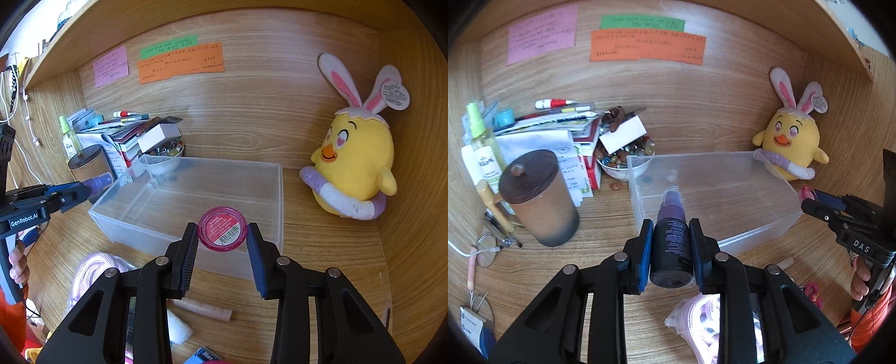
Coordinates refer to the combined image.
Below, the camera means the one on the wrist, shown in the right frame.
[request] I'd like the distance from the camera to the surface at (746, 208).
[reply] 0.296 metres, roughly.
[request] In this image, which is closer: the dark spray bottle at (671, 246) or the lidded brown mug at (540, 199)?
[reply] I'd say the dark spray bottle.
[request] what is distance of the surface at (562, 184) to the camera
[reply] The camera is 0.181 metres from the surface at (562, 184).
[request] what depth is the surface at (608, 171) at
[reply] Estimated at 0.276 metres.
